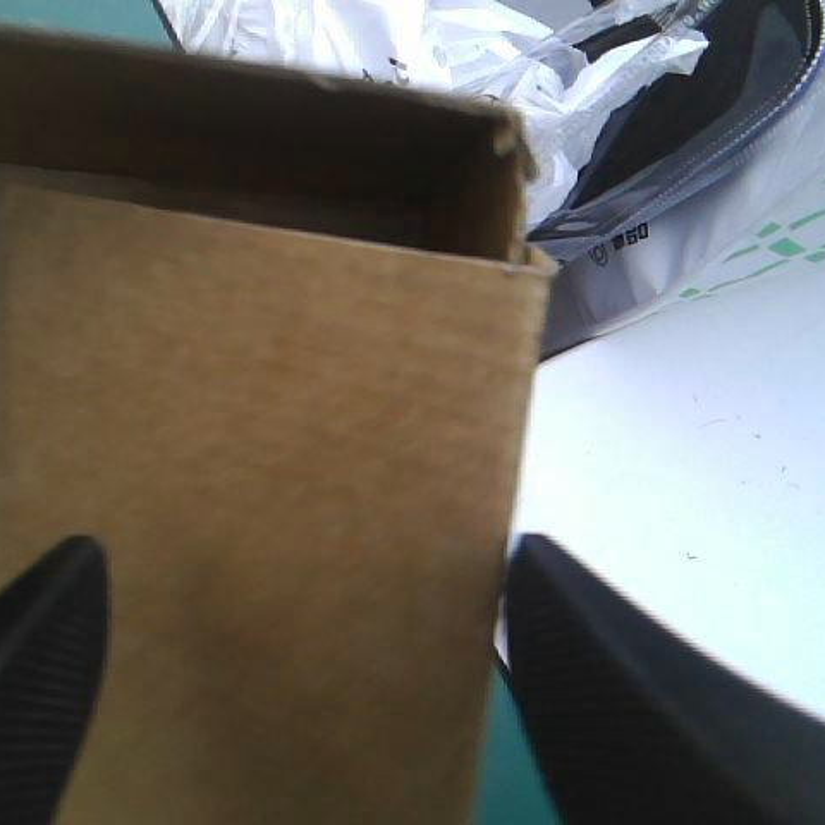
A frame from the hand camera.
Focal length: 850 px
Question: Along the tool's pointing axis, how far past the tip is the box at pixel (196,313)? (Unit: centimetres) Return JSON.
Answer: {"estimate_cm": 1.6}

Question: What's the planar correction from the current tool axis to the box? (Unit: centimetres) Return JSON. Use signs: + is right and up.
Answer: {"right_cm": -1.5, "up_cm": 3.8}

